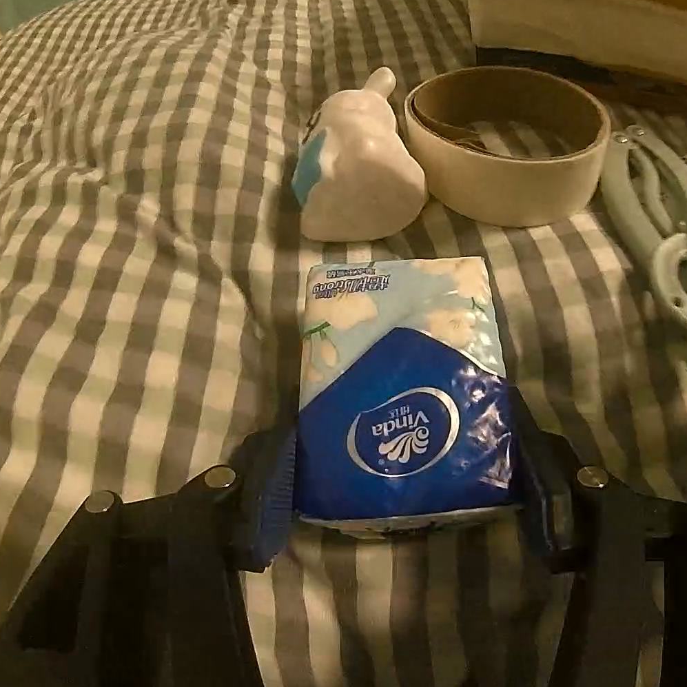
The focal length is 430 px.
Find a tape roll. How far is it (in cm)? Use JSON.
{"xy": [495, 189], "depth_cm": 14.4}
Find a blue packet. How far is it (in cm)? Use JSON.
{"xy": [403, 419], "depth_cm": 9.4}
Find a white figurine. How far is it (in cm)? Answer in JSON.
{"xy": [357, 182], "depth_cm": 13.8}
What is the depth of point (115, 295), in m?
0.115
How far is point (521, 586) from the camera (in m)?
0.090
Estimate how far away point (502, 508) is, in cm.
8.5
